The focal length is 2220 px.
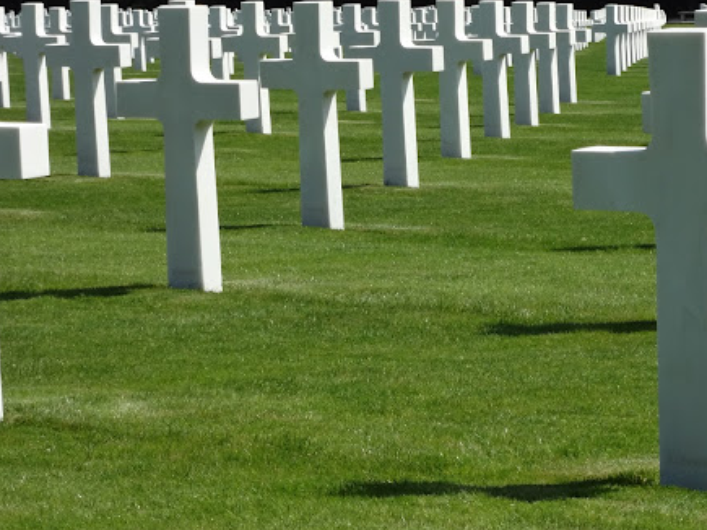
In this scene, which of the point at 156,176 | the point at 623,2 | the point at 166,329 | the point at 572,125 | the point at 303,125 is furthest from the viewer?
the point at 623,2

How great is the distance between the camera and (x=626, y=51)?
41653 mm

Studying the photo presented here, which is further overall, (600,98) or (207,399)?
(600,98)

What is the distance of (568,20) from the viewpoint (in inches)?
1161

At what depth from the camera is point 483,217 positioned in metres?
15.8

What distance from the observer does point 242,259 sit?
1354 cm

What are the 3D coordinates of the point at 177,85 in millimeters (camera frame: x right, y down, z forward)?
(-955, -977, 12094)

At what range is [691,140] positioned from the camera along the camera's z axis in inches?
274

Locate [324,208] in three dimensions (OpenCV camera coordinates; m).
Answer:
(-0.20, -0.38, 15.02)

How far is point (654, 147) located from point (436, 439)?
5.17ft

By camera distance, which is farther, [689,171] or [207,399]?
[207,399]

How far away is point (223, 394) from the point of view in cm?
905

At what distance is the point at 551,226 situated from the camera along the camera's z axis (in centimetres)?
1516

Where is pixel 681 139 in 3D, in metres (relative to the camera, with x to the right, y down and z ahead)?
(1.04, -0.40, 6.99)

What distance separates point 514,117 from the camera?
85.1 feet

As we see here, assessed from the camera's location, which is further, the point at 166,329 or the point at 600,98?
the point at 600,98

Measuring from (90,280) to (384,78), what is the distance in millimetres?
5731

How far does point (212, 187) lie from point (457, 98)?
8271 mm

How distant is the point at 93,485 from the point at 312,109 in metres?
7.83

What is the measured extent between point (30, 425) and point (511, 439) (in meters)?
1.86

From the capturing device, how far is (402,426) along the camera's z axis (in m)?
8.31

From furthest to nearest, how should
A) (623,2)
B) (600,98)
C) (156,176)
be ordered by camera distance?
1. (623,2)
2. (600,98)
3. (156,176)

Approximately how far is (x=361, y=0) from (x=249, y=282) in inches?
2561
